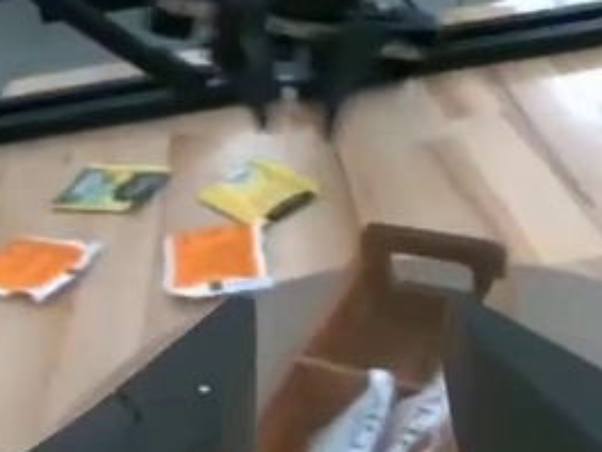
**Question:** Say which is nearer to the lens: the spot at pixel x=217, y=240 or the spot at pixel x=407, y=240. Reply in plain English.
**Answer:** Of the spot at pixel x=217, y=240 and the spot at pixel x=407, y=240, the camera is closer to the spot at pixel x=407, y=240.

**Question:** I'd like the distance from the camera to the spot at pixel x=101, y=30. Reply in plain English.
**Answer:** The distance from the camera to the spot at pixel x=101, y=30 is 63.4cm.

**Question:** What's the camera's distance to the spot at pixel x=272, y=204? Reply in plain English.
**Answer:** Seen from the camera, the spot at pixel x=272, y=204 lies at a depth of 51.2cm.

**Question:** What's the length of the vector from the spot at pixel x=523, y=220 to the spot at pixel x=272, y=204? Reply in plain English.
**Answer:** The spot at pixel x=272, y=204 lies at a distance from the spot at pixel x=523, y=220 of about 16.6cm.

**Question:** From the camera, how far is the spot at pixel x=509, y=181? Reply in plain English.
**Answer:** Seen from the camera, the spot at pixel x=509, y=181 lies at a depth of 50.5cm.

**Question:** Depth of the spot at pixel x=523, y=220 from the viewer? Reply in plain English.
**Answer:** In camera coordinates, the spot at pixel x=523, y=220 has a depth of 46.6cm.

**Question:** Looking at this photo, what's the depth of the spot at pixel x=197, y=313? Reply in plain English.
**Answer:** The spot at pixel x=197, y=313 appears at a camera distance of 42.6cm.

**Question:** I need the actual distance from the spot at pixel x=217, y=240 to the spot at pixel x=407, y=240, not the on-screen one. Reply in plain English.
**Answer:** The distance separating the spot at pixel x=217, y=240 and the spot at pixel x=407, y=240 is roughly 16.0cm.

